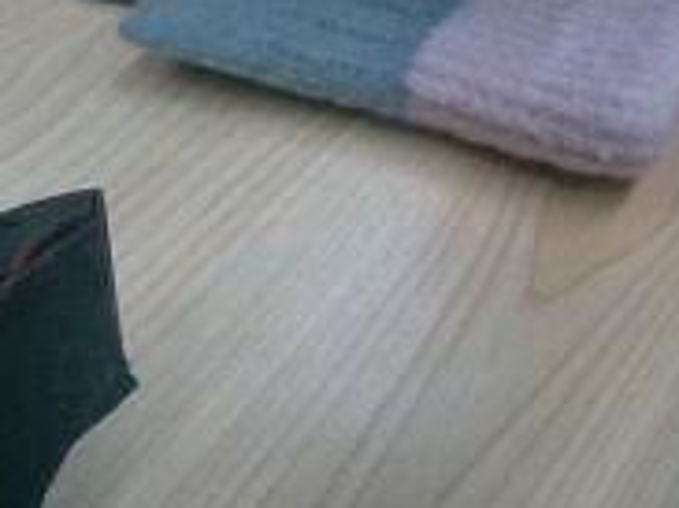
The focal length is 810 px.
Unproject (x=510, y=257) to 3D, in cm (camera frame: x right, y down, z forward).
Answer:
(3.2, 0.1, 14.6)

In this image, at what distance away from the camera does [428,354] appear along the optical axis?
5.33 inches

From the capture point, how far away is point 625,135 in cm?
14.2

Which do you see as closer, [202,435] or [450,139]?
[202,435]

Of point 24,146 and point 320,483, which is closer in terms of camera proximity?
point 320,483

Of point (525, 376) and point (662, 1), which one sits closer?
point (525, 376)

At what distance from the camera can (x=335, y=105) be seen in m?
0.176

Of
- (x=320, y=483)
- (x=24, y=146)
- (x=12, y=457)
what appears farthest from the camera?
(x=24, y=146)

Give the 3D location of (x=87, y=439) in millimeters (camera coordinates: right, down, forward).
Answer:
(-38, 28, 132)

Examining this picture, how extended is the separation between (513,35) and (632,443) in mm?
85

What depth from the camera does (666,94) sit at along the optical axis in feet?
0.468

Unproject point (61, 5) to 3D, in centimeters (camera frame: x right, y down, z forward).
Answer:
(-7.0, -6.3, 20.8)

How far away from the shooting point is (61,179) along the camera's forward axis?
16.9 centimetres

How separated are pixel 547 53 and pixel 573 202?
0.030 metres

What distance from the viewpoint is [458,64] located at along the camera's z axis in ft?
0.521

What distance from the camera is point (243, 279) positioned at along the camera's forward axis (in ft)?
0.488

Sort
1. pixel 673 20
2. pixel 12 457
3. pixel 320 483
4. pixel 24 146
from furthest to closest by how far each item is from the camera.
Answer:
pixel 24 146 → pixel 673 20 → pixel 320 483 → pixel 12 457

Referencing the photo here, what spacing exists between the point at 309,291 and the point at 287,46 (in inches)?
2.25

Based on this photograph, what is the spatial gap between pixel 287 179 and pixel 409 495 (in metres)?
0.069

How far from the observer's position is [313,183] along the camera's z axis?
162 millimetres

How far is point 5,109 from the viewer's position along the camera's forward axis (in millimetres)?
185

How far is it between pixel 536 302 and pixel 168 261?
67mm

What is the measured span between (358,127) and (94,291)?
8.9cm
